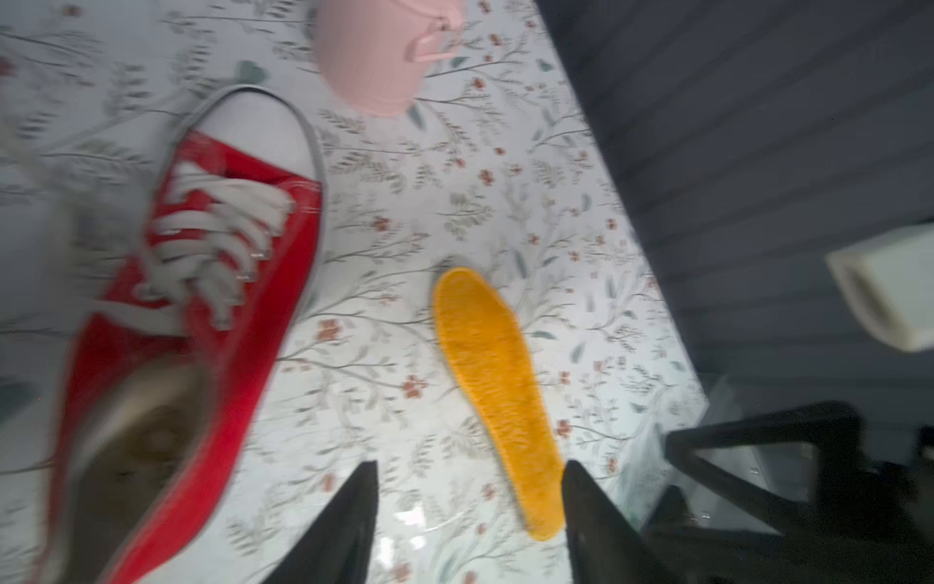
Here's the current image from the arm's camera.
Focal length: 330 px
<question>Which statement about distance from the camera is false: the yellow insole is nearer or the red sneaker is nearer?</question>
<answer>the yellow insole is nearer</answer>
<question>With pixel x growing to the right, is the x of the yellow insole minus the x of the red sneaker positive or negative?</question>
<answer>positive</answer>
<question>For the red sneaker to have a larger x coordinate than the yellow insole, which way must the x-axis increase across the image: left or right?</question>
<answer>left</answer>
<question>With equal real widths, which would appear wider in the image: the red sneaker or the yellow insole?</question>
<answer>the red sneaker</answer>
